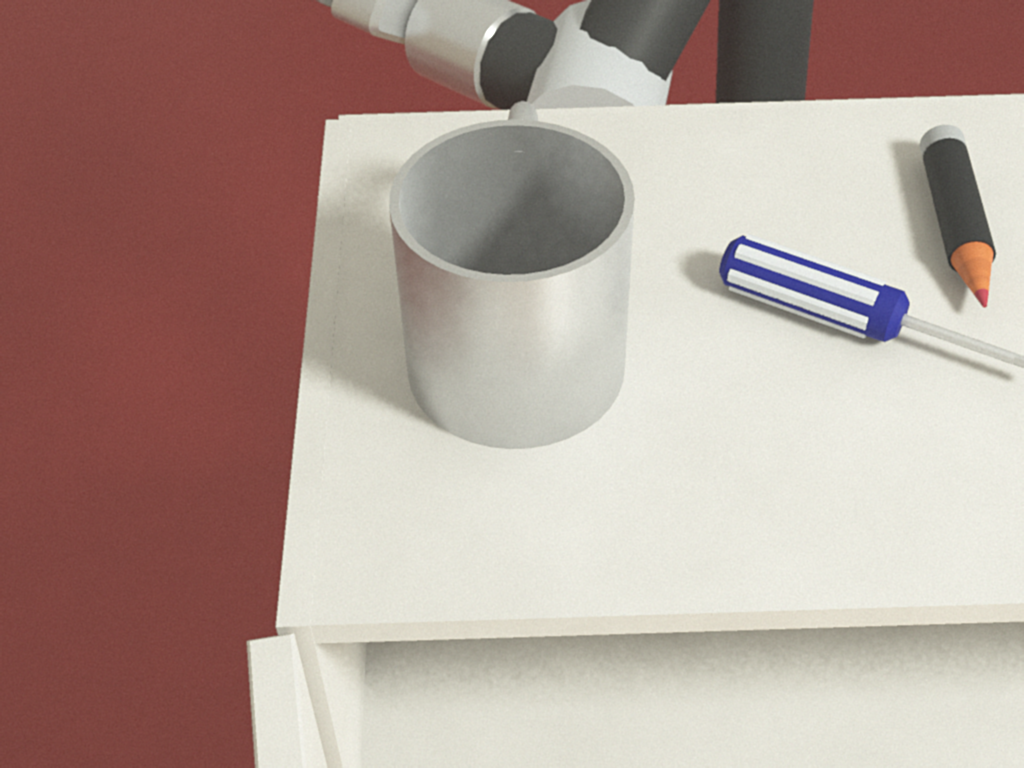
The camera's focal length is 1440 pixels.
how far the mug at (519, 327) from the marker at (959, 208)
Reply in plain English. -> The segment joining the mug at (519, 327) and the marker at (959, 208) has a length of 19.1 cm.
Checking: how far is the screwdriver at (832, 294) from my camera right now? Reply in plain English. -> The range from the camera to the screwdriver at (832, 294) is 49.5 cm.
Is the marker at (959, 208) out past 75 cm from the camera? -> No.
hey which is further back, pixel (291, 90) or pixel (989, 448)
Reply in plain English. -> Out of pixel (291, 90) and pixel (989, 448), the one further from the camera is pixel (291, 90).
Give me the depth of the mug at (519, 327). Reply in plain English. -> From where the picture was taken, the mug at (519, 327) is about 43.1 cm away.
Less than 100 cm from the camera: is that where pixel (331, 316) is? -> Yes.
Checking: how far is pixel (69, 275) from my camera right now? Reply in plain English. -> The estimated depth of pixel (69, 275) from the camera is 261.2 cm.
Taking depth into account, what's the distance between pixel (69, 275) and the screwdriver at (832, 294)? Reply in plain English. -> A string stretched from pixel (69, 275) to the screwdriver at (832, 294) would measure 231.0 cm.
